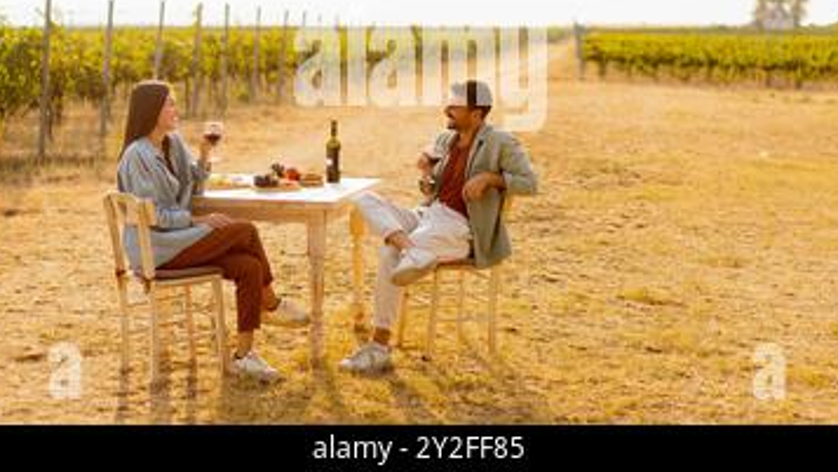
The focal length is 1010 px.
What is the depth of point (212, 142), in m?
4.85
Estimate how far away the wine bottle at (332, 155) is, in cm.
515.0
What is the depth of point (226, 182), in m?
5.02
